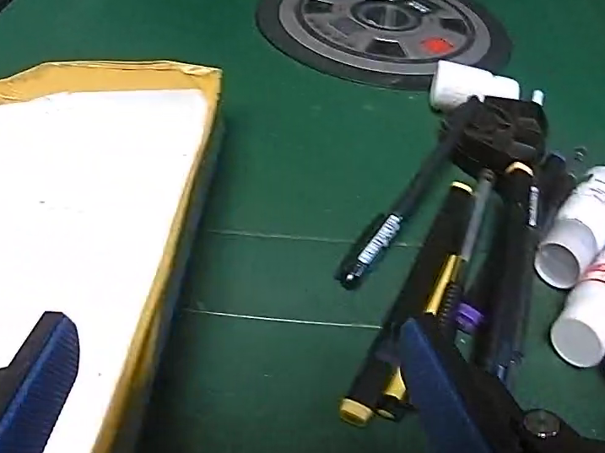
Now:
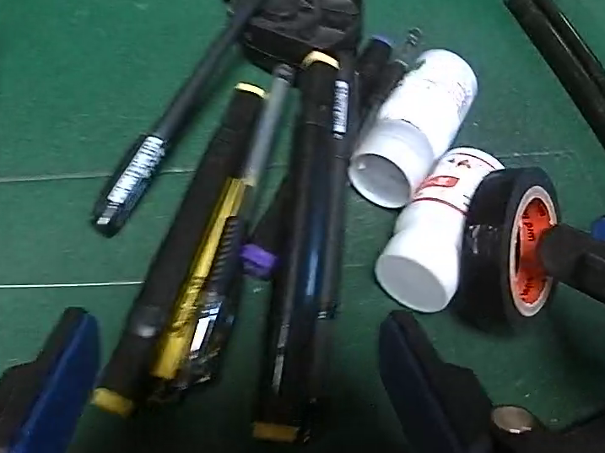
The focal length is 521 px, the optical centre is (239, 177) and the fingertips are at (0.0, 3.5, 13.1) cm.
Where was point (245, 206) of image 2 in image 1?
[461, 275]
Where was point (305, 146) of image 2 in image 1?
[508, 234]
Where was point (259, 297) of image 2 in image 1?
[466, 344]
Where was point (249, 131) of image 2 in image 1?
[464, 219]
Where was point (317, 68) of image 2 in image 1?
[517, 175]
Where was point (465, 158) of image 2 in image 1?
out of view
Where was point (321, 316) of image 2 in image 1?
[512, 363]
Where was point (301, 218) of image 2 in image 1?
[506, 288]
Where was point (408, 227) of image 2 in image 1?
[578, 300]
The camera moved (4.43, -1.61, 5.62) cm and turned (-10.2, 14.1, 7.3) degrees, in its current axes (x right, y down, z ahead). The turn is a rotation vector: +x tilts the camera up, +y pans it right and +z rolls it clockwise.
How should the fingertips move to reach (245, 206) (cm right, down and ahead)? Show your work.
Same point in image 1: (461, 275)
Lens distortion: too large to triangulate
Estimated depth ≈ 19.2 cm
Right of the camera = (x - centre x) · depth / focal length = (245 - 239) · 19.2 / 521 = 0.2 cm
Down from the camera = (y - centre y) · depth / focal length = (206 - 177) · 19.2 / 521 = 1.1 cm
Offset = (right, down, depth) - fingertips = (0.2, 1.1, 19.2) - (0.0, 3.5, 13.1) = (0.2, -2.4, 6.1) cm
Between the fingers? no
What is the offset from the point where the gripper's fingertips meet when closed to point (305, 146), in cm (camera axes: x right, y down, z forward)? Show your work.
Same point in image 1: (508, 234)
Lens distortion: too large to triangulate
Estimated depth ≈ 19.3 cm
Right of the camera = (x - centre x) · depth / focal length = (305 - 239) · 19.3 / 521 = 2.4 cm
Down from the camera = (y - centre y) · depth / focal length = (146 - 177) · 19.3 / 521 = -1.1 cm
Offset = (right, down, depth) - fingertips = (2.4, -1.1, 19.3) - (0.0, 3.5, 13.1) = (2.4, -4.6, 6.2) cm
Between the fingers? no
